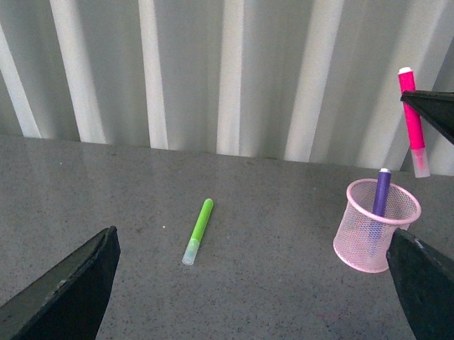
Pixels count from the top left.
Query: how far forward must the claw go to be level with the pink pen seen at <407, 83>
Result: approx. 26.5 centimeters
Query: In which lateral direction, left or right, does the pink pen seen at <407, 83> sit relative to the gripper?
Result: right
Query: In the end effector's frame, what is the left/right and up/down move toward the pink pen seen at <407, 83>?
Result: right by 18.7 centimeters / down by 2.4 centimeters
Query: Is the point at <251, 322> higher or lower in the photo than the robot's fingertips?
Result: lower
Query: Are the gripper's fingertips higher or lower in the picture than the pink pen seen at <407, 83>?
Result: lower
